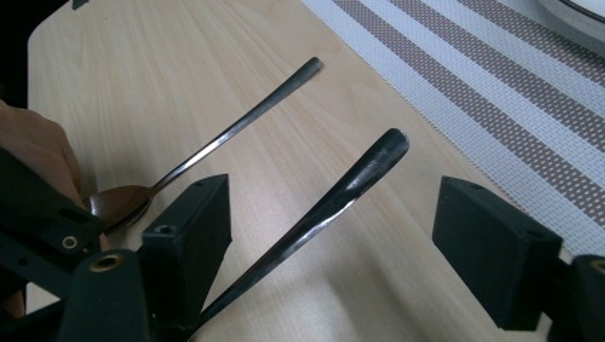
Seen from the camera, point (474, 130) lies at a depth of 142 millimetres.
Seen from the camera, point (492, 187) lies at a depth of 130 millimetres.
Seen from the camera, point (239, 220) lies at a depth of 169 millimetres.
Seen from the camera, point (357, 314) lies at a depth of 130 millimetres.
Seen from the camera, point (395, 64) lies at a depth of 171 millimetres.
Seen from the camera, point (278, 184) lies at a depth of 169 millimetres.
